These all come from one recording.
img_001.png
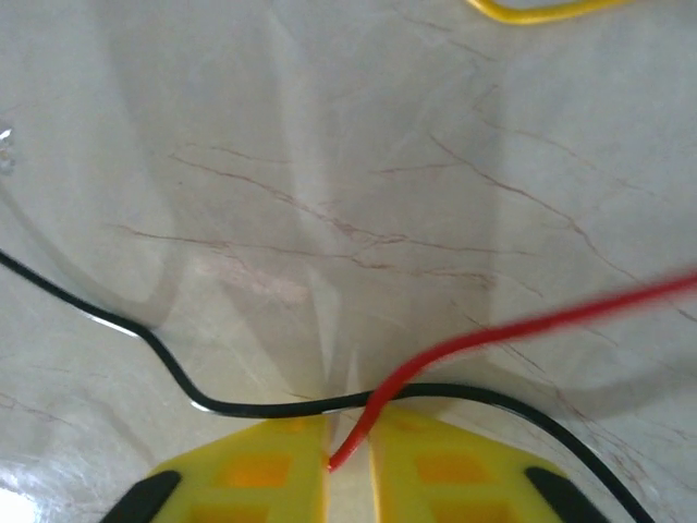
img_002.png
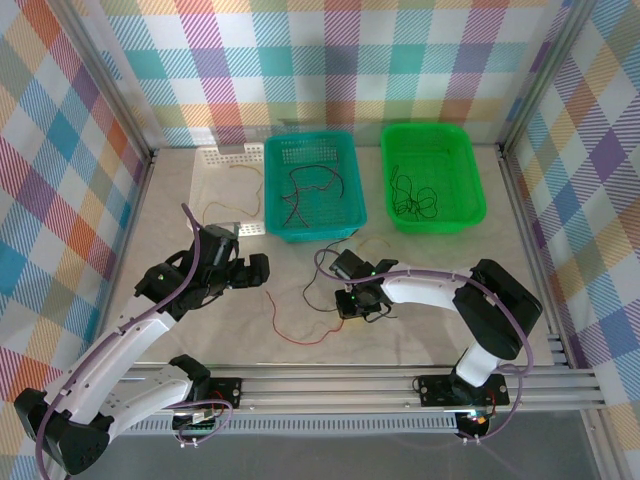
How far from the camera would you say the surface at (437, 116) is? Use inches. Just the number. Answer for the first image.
2.8
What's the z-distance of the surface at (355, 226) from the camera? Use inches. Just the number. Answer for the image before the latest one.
3.1
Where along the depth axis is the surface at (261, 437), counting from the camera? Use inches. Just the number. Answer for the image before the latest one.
2.9
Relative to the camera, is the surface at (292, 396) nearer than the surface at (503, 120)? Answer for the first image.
No.
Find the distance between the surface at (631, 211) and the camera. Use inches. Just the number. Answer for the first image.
2.7
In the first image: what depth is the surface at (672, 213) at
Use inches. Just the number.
2.6
